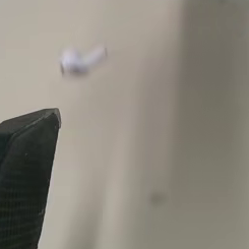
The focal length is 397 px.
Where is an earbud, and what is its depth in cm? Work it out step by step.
Pixel: (84, 59)
Edge pixels: (59, 63), (102, 61)
Span in the image = √((102 - 59)² + (63 - 61)²) = 43 px
Real span ≈ 2.9 cm
Distance = focal length × real span / span in the image = 397 × 2.9 / 43 = 26.8 cm
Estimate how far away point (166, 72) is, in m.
0.237
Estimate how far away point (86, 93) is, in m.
0.235
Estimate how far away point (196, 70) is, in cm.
23.4
